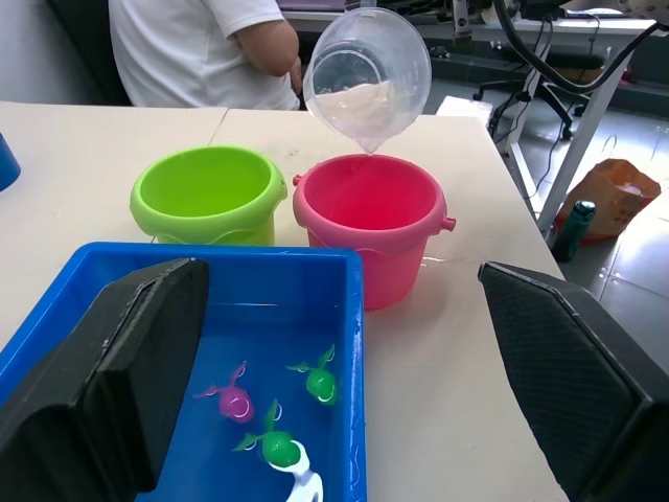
Prompt: How far back from the lens is the spot at pixel x=518, y=385? [centimeters] Leave out the unit.
Response: 8.6

Prompt: Check whether the distance from the camera to the spot at pixel x=385, y=246 exceeds 20 cm. True or false?
Response: true

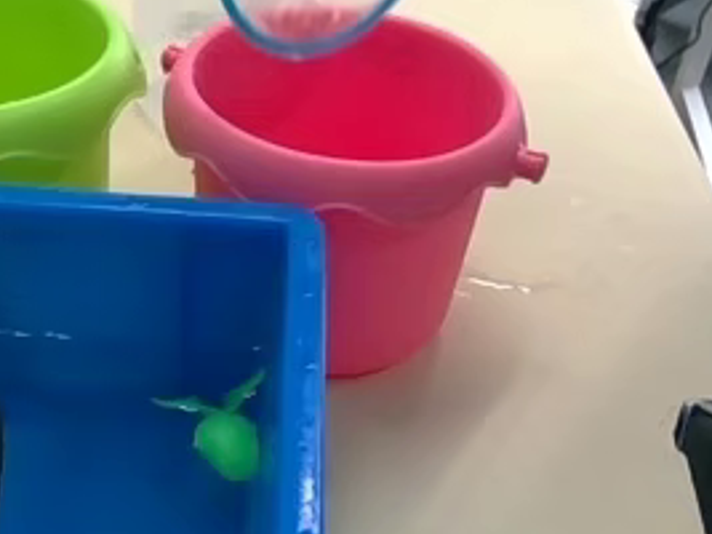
Prompt: How far back from the lens is the spot at pixel x=262, y=188? [centimeters] Leave out the unit.
Response: 31.3

Prompt: Check whether the distance from the camera to the spot at pixel x=420, y=444 exceeds 61 cm. True or false?
Response: false

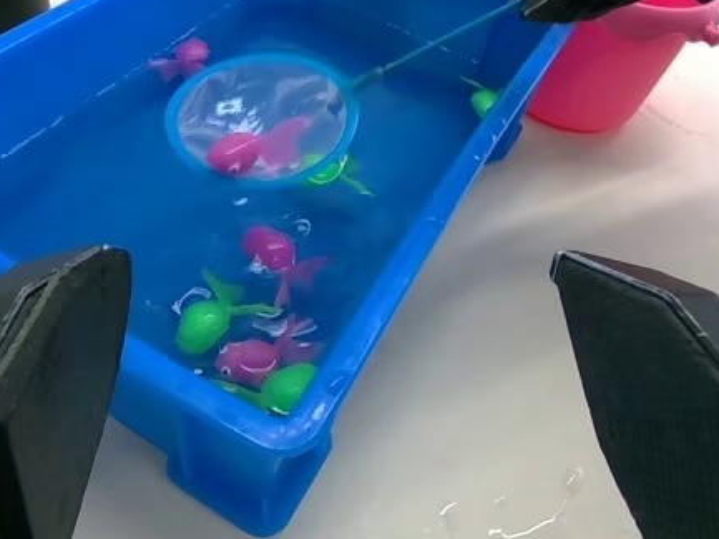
Prompt: How far back from the lens is the spot at pixel x=12, y=158? [centimeters] Leave out the unit.
Response: 27.2

Prompt: Check whether the distance from the camera to the spot at pixel x=357, y=476 exceeds 60 cm. True or false?
Response: false

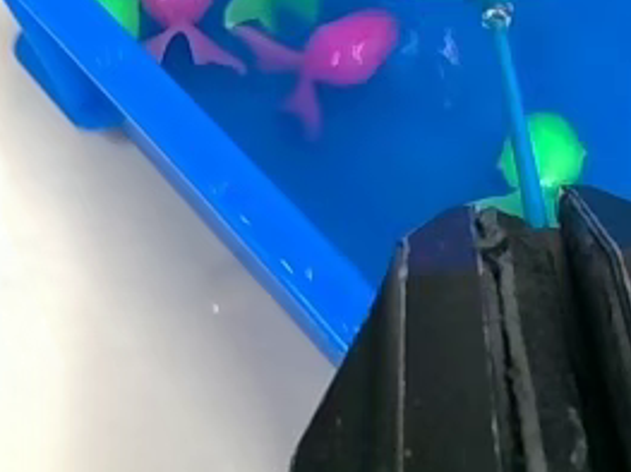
Prompt: How far back from the lens is the spot at pixel x=207, y=334? [centimeters] Leave out the unit.
Response: 23.7

Prompt: Check whether the distance from the camera to the spot at pixel x=34, y=250 exceeds 20 cm. True or false?
Response: true

